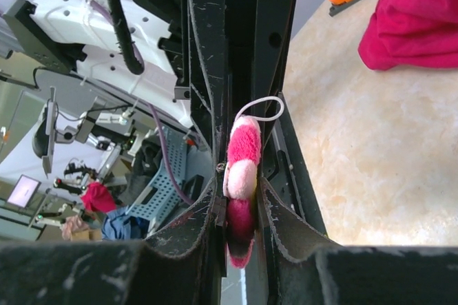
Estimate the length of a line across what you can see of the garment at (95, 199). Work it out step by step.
Real size ≈ 23.1 cm
Edge pixels: (85, 205), (109, 193)
Apparent size = sqrt((109 - 85)^2 + (205 - 193)^2) = 27 px
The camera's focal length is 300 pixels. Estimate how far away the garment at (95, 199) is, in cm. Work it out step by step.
Distance from the camera = focal length * real size / apparent size = 300 * 23.1 / 27 = 256.7 cm
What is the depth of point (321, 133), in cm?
45.9
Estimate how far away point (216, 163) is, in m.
0.151
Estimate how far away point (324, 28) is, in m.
0.604
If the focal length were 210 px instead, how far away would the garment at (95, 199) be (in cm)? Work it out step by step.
Distance from the camera = focal length * real size / apparent size = 210 * 23.1 / 27 = 179.7 cm
